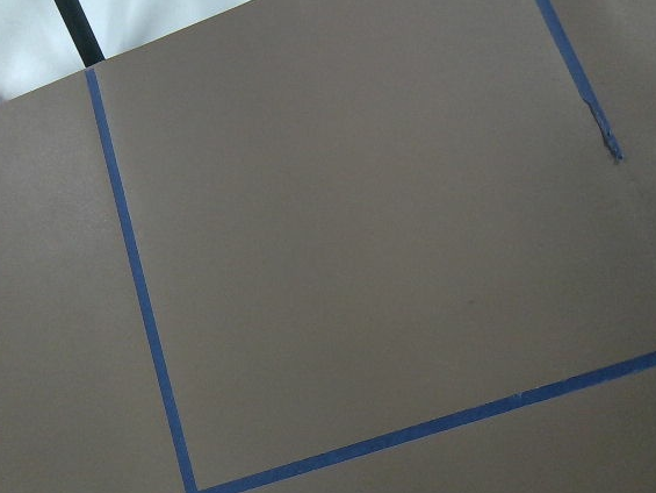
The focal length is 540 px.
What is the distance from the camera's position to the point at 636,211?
0.416 meters

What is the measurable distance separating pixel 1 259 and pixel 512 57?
49.0 centimetres

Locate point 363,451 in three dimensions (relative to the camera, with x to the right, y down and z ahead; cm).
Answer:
(2.8, 15.9, 42.0)

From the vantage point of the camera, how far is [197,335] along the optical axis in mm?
456

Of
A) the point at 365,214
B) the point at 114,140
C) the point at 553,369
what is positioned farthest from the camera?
the point at 114,140

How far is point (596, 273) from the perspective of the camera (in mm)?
414

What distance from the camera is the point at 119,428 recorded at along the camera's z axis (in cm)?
45.3

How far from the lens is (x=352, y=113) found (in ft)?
1.527

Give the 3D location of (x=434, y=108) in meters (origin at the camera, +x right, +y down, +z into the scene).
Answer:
(0.090, -0.116, 0.454)

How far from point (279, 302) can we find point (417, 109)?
19.9 cm

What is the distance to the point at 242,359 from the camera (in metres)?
0.447

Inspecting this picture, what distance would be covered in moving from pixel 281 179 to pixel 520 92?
21.1cm

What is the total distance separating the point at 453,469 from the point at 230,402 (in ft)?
0.596

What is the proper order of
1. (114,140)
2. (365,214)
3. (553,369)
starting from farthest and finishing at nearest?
(114,140) → (365,214) → (553,369)

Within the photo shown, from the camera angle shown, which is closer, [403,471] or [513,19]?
[403,471]

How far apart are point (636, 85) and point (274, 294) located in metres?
0.336

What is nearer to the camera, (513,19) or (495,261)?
(495,261)

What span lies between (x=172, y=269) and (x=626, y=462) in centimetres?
38.3

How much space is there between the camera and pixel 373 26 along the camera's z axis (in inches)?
18.71

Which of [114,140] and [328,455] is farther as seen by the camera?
[114,140]

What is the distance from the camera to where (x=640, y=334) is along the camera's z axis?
1.321ft

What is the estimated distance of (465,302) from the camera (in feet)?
1.397

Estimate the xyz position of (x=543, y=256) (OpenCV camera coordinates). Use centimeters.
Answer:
(16.7, 0.8, 42.2)
